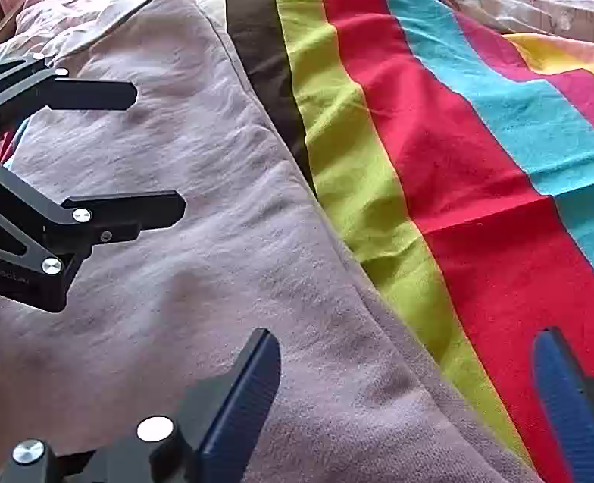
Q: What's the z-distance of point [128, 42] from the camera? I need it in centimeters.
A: About 35.3 cm from the camera.
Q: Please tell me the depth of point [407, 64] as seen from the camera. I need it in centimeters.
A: 31.4 cm from the camera.
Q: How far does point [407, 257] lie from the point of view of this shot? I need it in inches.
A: It's 7.7 in away.
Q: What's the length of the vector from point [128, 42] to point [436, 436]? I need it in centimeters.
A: I get 36.8 cm.
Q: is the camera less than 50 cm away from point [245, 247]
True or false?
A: true
